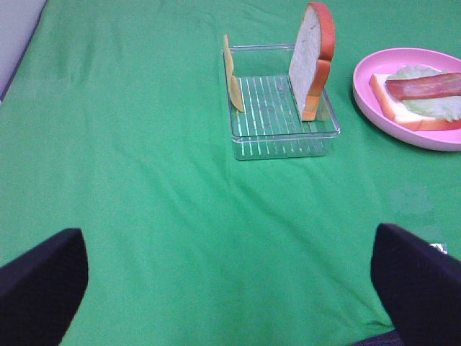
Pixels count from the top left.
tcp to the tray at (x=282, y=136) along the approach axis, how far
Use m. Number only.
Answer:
0.313
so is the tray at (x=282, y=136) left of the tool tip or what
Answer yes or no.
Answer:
no
